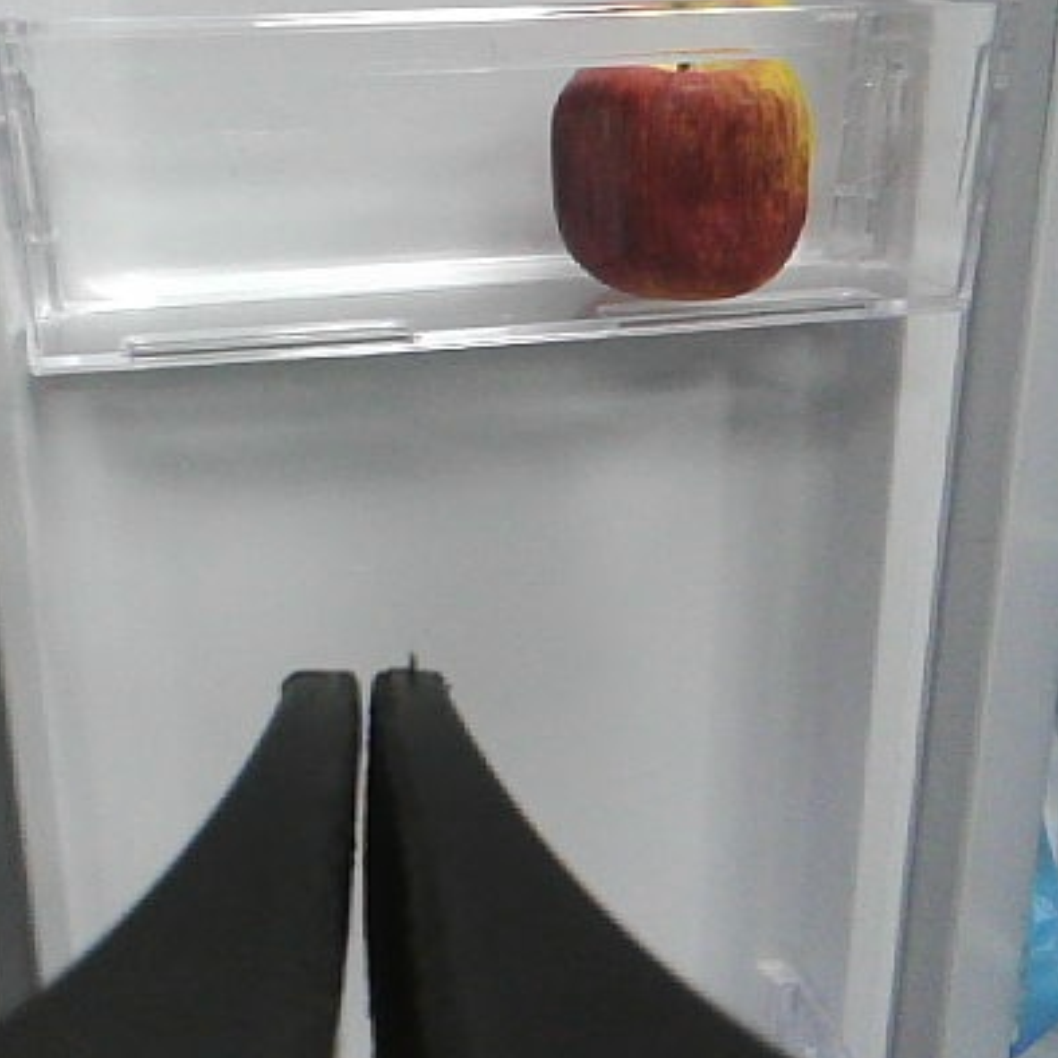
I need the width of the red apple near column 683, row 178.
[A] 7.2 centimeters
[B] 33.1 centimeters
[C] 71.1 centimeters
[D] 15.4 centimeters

A

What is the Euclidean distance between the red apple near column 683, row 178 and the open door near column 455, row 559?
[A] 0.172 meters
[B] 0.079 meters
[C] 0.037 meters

A

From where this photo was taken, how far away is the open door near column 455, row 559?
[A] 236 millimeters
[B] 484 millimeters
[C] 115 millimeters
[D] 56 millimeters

B

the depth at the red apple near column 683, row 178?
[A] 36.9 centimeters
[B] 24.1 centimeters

A

